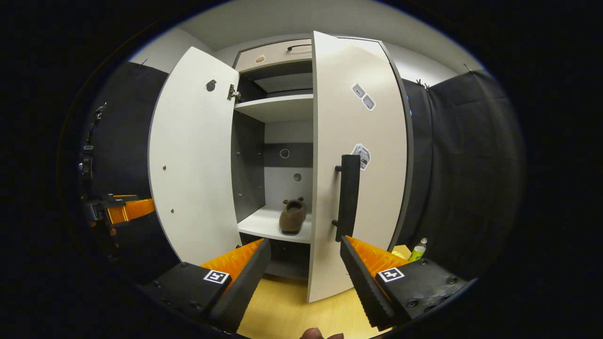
What's nearer the camera in this picture, the spot at <212, 215> or the spot at <299, 182>?
spot at <212, 215>
What's nearer the camera in this picture, the spot at <395, 222> or the spot at <282, 92>?
spot at <395, 222>
What's nearer the camera in this picture, the spot at <194, 90> or the spot at <397, 235>?
spot at <194, 90>
How far back from the lens is the spot at <383, 101>, in m? Just the number.
0.275
